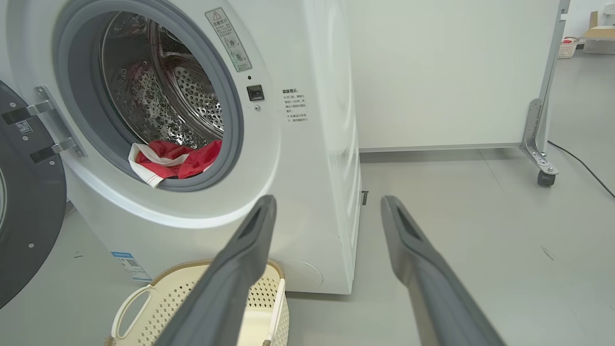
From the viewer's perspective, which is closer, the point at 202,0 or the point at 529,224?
the point at 202,0

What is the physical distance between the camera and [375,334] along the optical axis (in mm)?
453

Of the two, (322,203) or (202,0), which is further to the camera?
(322,203)

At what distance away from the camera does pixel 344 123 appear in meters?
0.486

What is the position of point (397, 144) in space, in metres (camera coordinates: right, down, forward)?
(0.300, -0.094, 0.898)

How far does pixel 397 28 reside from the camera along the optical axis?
719 millimetres

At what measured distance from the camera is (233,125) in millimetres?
367

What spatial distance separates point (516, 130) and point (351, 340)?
30.71 inches

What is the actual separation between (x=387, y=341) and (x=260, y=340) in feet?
0.737

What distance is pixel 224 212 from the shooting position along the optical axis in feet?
1.515

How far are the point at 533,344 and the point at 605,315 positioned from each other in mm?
147

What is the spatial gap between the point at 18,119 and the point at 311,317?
1.836ft

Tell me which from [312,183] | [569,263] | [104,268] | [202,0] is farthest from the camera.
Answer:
[104,268]

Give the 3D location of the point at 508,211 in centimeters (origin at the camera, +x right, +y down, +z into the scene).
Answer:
(50.8, 9.7, 65.6)

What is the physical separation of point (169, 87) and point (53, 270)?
2.136 feet

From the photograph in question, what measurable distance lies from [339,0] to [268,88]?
0.237 metres

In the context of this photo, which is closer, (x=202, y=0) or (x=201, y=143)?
(x=202, y=0)

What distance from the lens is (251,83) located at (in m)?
0.335

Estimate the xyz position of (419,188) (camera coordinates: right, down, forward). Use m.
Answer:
(0.335, 0.048, 0.796)

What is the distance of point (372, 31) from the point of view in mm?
737

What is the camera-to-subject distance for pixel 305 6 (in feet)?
0.887

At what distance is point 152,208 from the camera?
491 mm

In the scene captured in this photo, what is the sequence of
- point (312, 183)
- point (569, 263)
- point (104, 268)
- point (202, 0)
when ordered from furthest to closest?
point (104, 268)
point (569, 263)
point (312, 183)
point (202, 0)
